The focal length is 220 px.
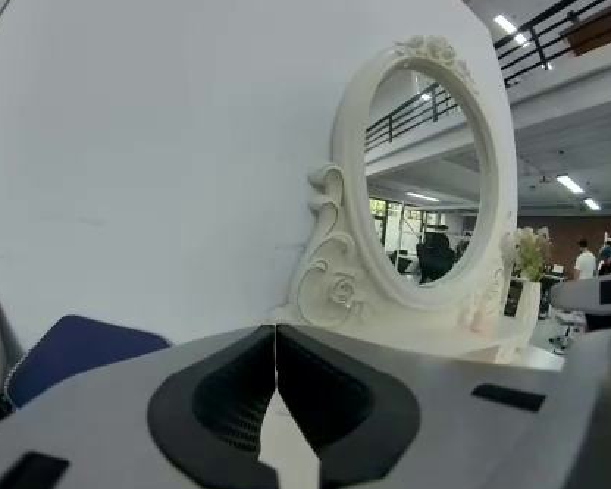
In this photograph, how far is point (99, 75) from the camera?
27.6 cm

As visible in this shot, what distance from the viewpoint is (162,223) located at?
36.6 cm

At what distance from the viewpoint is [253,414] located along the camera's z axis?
0.090m

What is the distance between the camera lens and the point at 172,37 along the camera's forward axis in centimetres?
31.1

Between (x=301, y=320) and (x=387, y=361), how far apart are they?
13.90 inches

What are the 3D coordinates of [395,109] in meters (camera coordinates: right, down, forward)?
(0.227, -0.319, 0.469)

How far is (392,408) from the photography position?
0.173 ft

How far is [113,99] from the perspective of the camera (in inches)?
11.76

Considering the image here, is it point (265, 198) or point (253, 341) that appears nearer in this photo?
point (253, 341)

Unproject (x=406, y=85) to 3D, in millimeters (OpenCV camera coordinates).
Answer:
(267, -390, 465)

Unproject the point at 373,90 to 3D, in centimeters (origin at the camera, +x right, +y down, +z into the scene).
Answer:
(15.3, -31.8, 39.9)

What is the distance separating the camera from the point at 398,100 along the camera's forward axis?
1.530ft

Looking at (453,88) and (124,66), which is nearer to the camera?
(124,66)

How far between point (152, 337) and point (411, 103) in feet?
2.644

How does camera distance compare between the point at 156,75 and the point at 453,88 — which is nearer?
the point at 156,75

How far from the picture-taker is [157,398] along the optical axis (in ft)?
0.159

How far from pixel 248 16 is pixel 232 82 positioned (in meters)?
0.198

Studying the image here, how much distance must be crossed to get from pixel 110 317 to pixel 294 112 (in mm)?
581

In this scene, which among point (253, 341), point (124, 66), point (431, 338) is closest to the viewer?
point (253, 341)

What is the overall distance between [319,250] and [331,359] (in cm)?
33.4

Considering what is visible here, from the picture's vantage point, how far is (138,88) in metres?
0.312

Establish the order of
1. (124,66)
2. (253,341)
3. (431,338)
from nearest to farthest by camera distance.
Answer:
(253,341) < (124,66) < (431,338)

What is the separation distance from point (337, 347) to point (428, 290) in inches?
19.87
